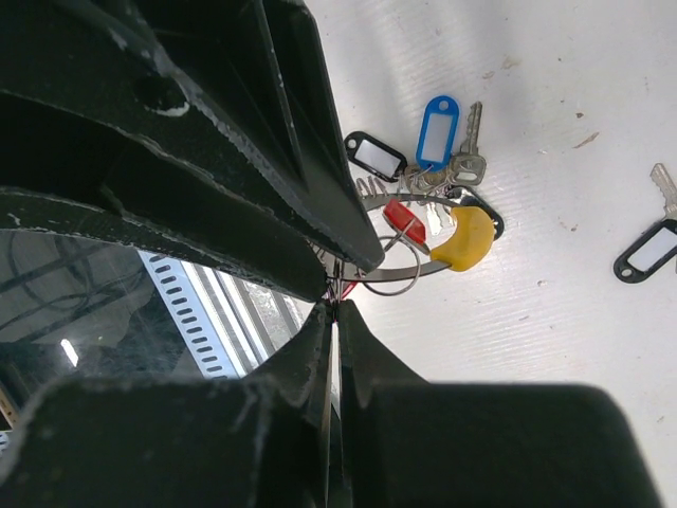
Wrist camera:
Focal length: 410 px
Identify the one closer to the camera: the surface at column 81, row 110 or the surface at column 451, row 451. Should be the surface at column 451, row 451.
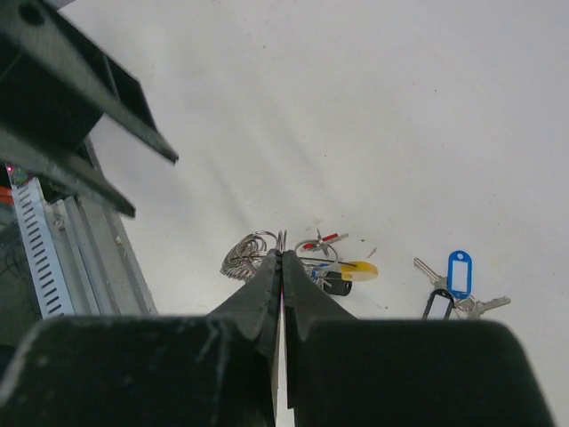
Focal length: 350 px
Identify the one closer to the camera: the surface at column 353, row 28 or the surface at column 146, row 140. Should be the surface at column 146, row 140.
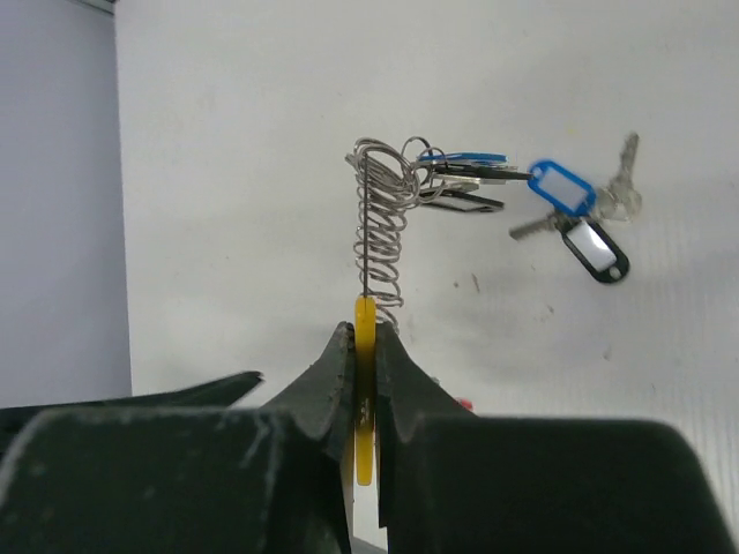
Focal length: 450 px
Identify the one closer to the camera: the surface at column 99, row 170 or the surface at column 652, row 257. Should be the surface at column 652, row 257.
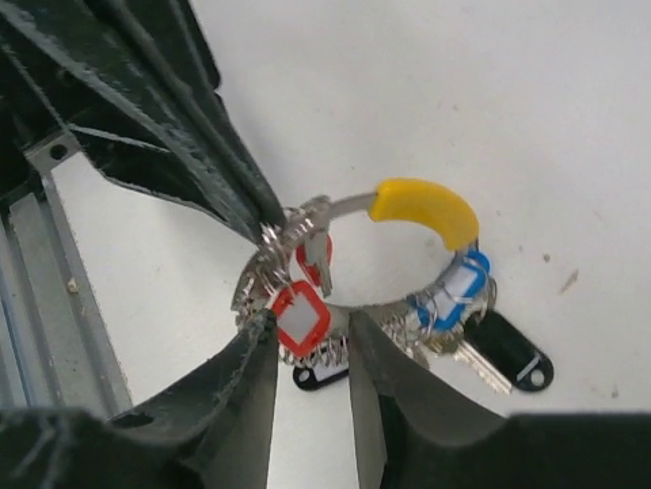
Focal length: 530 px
Identify the one closer to the camera: the surface at column 517, row 309 or the surface at column 164, row 194. Should be the surface at column 164, row 194.
